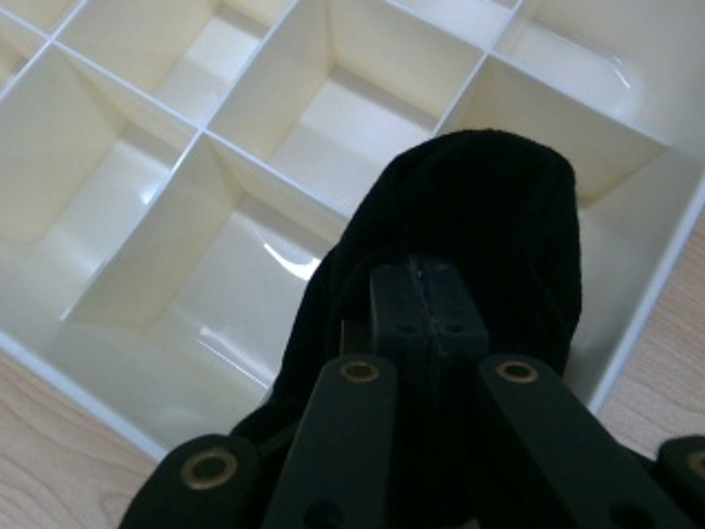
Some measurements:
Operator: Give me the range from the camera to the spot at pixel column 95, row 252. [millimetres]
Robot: around 180 millimeters
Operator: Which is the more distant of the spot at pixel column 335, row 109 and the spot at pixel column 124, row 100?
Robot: the spot at pixel column 335, row 109
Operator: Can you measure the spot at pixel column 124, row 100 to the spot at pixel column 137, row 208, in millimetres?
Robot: around 42 millimeters
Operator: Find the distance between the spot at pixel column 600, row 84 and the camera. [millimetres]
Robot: around 181 millimeters
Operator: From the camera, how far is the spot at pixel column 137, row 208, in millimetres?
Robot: around 183 millimeters
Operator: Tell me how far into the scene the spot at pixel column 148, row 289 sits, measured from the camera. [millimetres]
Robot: around 155 millimeters
